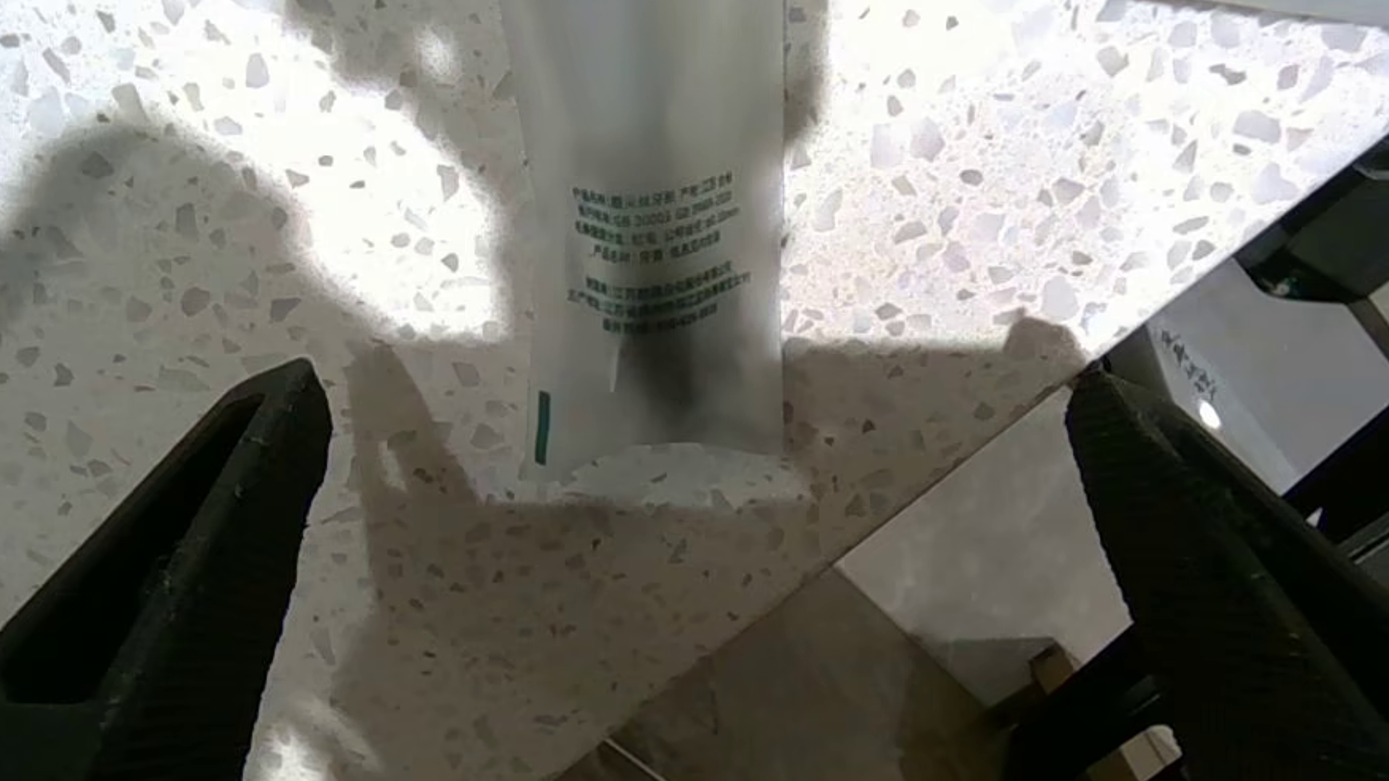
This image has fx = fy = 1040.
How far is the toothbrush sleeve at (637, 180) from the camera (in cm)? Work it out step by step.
Actual size ≈ 3.1 cm
Endpoints: (530, 180), (783, 180)
Apparent size = 783 - 530 = 253 px
Distance = focal length * actual size / apparent size = 1040 * 3.1 / 253 = 12.7 cm
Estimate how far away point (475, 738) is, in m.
0.179
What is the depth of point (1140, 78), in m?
0.127
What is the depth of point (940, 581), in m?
1.243
